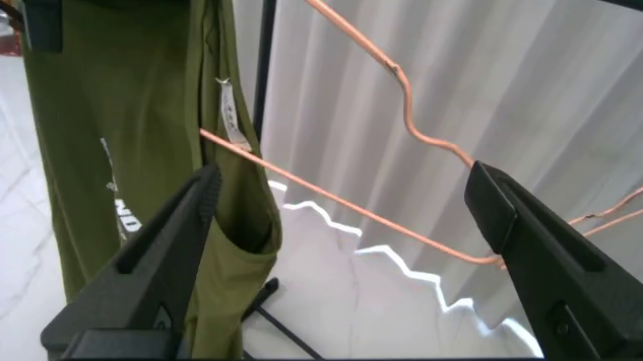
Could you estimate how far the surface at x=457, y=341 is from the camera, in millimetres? The depth is 1207 millimetres.
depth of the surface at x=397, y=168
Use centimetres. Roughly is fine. It's about 126 centimetres away.
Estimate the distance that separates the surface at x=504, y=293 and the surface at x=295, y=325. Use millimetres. Approximately 761 millimetres.
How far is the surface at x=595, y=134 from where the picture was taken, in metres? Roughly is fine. I'd say 0.85 metres.
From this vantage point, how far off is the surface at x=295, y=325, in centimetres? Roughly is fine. 114 centimetres, roughly.
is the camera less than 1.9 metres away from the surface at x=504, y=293 yep
